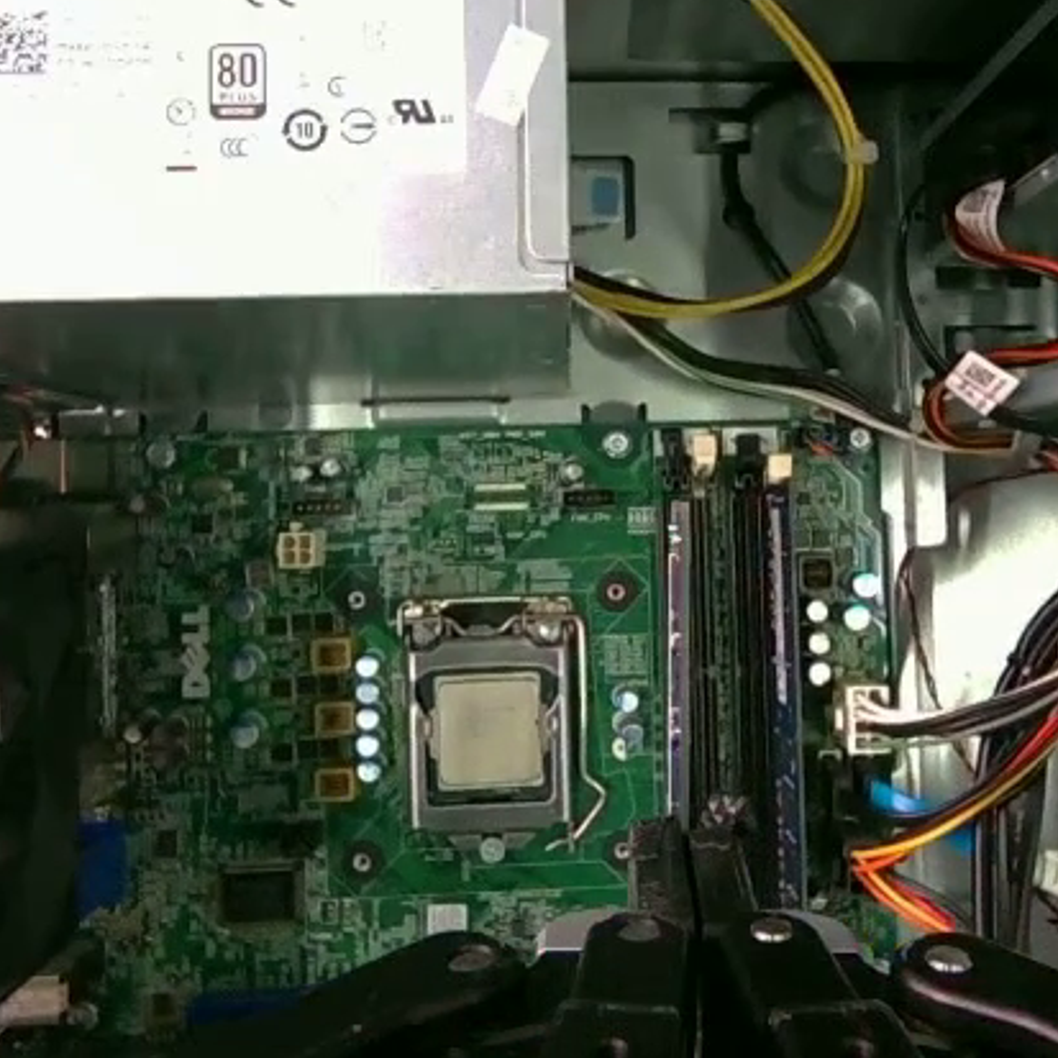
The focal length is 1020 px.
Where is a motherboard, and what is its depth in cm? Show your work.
Position in the image: (413, 662)
Edge pixels: (107, 735), (826, 717)
Size in pixels = sqrt((826 - 107)^2 + (735 - 717)^2) = 719 px
Actual size: about 20.7 cm
Depth = focal length * actual size / size in pixels = 1020 * 20.7 / 719 = 29.4 cm
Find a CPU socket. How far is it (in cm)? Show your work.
Position in the image: (488, 662)
Edge pixels: (490, 601), (498, 834)
Size in pixels = sqrt((498 - 490)^2 + (834 - 601)^2) = 233 px
Actual size: about 6.6 cm
Depth = focal length * actual size / size in pixels = 1020 * 6.6 / 233 = 28.9 cm
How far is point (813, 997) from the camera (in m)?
0.094
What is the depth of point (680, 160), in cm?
31.9
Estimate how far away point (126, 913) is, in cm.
28.7
